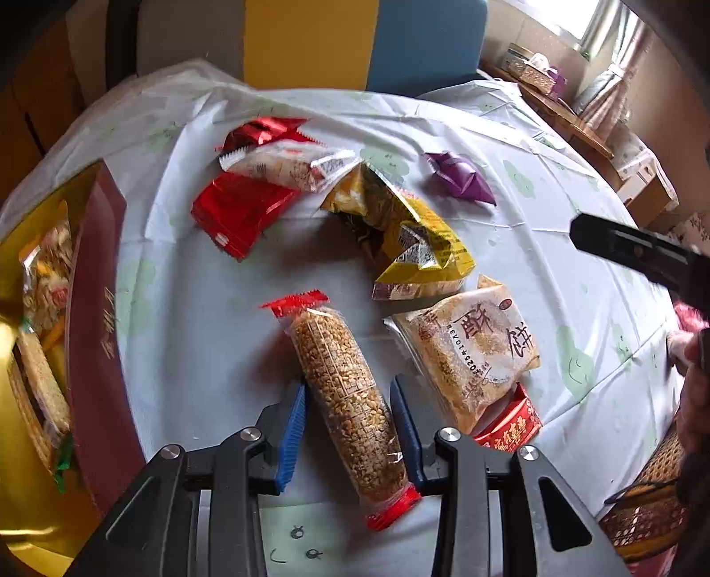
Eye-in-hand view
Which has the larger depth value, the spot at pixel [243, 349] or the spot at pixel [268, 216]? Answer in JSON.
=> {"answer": "spot at pixel [268, 216]"}
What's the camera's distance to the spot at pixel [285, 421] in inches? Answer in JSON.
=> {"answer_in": 3.3}
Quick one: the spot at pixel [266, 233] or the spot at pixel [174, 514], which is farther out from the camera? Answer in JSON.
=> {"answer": "spot at pixel [266, 233]"}
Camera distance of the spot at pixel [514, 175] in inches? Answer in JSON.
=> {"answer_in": 10.3}
